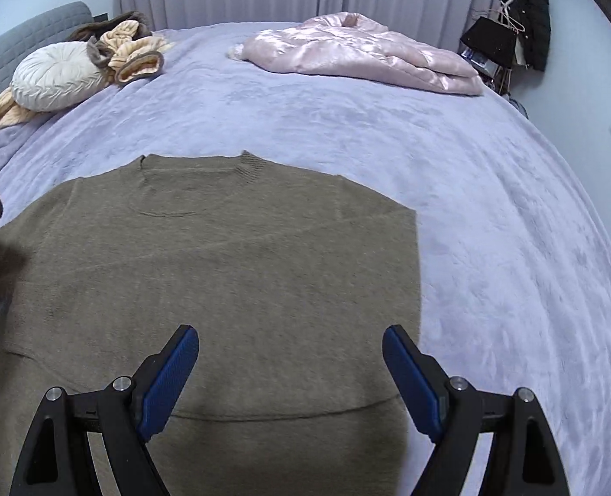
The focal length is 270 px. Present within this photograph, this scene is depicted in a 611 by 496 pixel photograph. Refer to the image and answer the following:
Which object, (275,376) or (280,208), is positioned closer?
(275,376)

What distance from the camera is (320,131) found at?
0.318 metres

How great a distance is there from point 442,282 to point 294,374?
14.6 cm

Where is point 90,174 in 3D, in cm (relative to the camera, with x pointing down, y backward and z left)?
(-10.8, -27.3, 29.8)

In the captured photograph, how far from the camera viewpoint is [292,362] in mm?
160

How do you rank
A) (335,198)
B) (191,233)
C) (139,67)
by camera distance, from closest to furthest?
(191,233) → (335,198) → (139,67)

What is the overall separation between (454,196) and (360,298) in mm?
185

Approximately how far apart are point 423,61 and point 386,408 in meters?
0.660

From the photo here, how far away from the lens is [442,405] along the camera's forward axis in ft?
0.204

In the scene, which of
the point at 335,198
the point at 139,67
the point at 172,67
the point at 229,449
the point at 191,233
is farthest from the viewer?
the point at 172,67

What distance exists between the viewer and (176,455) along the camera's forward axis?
0.382ft

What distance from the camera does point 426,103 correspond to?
416 millimetres

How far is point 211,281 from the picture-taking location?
0.191 m

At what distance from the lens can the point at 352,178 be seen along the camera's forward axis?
0.273 m

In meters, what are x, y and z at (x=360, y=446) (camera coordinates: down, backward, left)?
(0.123, -0.130, -0.037)

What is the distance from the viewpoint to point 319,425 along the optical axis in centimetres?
13.8

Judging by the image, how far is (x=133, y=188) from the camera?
24.6cm

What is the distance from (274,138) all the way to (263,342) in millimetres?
242

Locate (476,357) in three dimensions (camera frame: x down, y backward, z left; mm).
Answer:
(86, -170, -140)

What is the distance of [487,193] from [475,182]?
0.021 m

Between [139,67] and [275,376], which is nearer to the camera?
[275,376]

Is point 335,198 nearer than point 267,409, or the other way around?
point 267,409

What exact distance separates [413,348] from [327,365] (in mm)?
81
